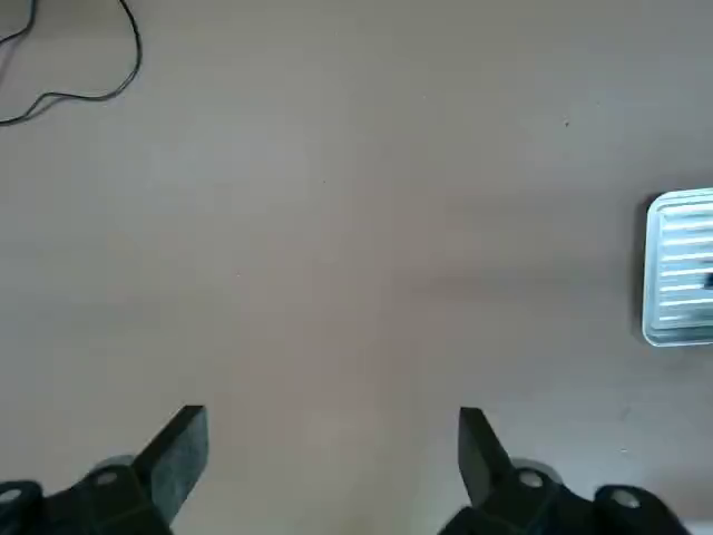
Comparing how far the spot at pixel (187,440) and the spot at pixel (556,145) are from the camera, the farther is the spot at pixel (556,145).
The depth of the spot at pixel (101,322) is 59.9 centimetres.
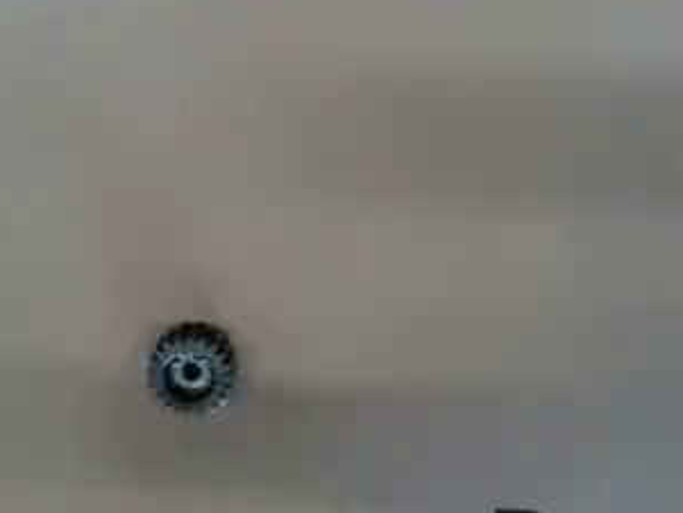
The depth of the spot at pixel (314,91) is 20.9 centimetres.
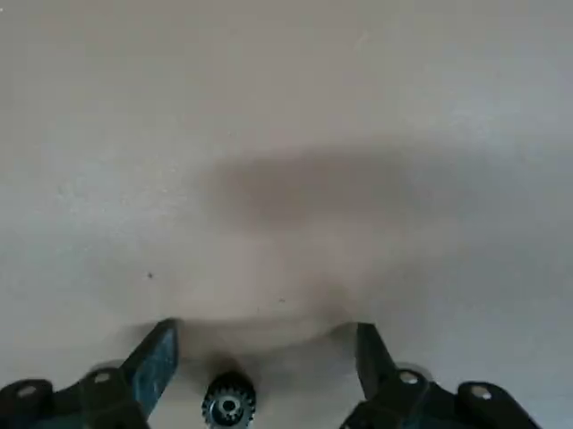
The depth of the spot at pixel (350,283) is 14.8 centimetres.
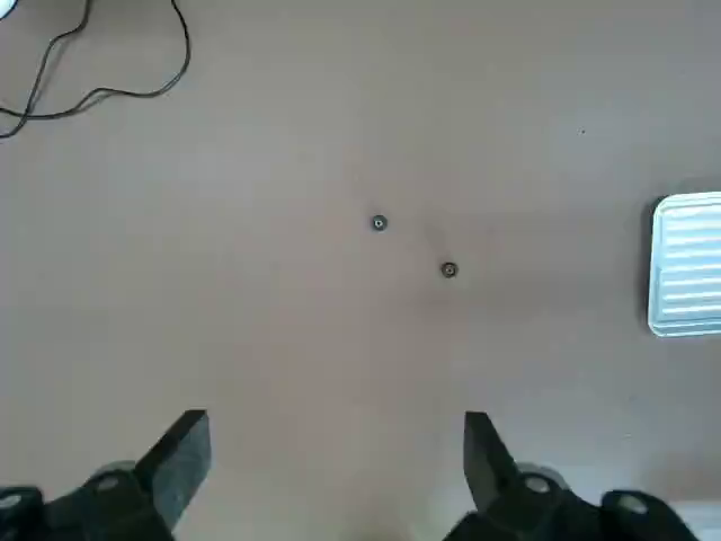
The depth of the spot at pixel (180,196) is 59.2 centimetres.
